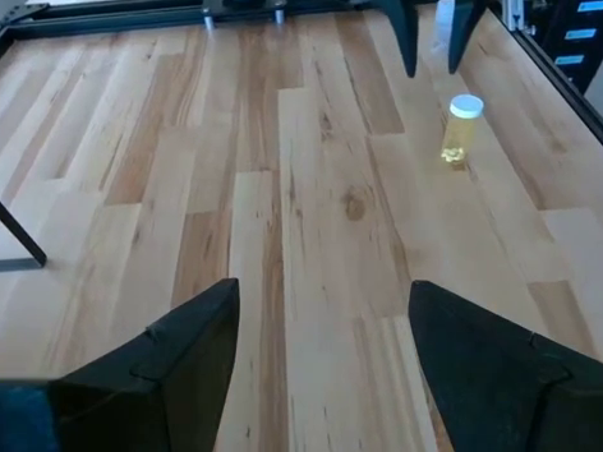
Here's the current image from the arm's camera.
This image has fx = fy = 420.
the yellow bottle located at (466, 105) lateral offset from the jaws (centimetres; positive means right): 13.8
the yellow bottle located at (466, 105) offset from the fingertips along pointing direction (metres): 0.276
